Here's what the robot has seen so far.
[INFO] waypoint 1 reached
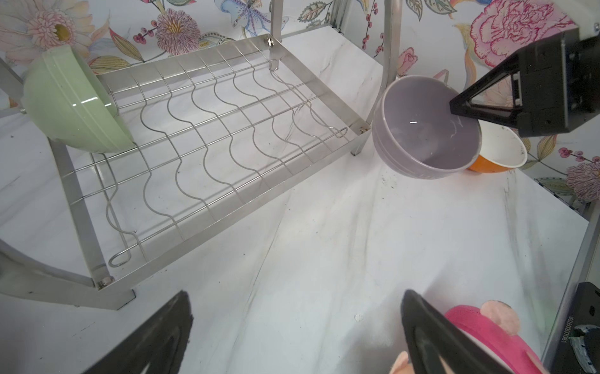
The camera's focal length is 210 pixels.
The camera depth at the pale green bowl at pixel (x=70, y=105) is 8.2 inches.
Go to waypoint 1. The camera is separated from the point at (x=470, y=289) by 12.0 inches.
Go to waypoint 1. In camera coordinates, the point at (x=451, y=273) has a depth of 12.3 inches.
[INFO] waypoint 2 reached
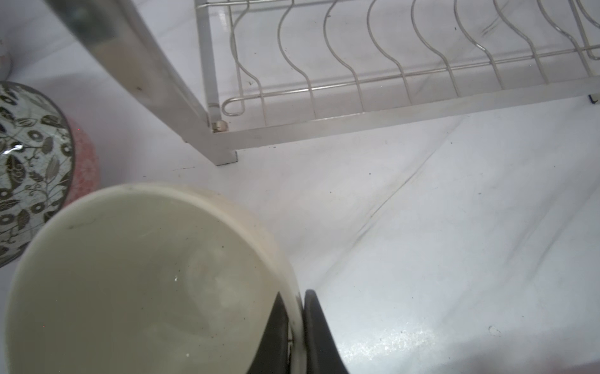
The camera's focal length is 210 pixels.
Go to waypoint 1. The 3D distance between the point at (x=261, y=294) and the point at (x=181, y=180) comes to 7.5 inches.
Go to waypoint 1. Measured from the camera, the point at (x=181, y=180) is 12.3 inches away.
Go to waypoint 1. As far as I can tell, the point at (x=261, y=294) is 10.3 inches from the camera.
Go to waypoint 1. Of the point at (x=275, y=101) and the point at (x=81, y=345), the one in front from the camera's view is the point at (x=81, y=345).
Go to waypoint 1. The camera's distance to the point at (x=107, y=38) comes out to 14.8 inches.
